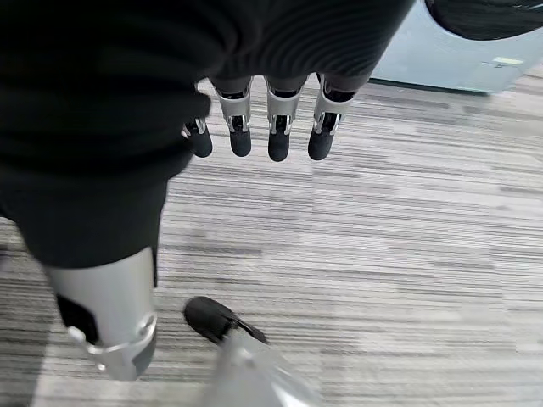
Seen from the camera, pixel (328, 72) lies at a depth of 79 mm.
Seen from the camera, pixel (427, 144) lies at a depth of 751 mm.
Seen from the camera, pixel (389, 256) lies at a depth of 622 mm.
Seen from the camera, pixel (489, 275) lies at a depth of 633 mm.
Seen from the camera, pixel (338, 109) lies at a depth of 129 mm.
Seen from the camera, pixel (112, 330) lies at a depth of 77 mm.
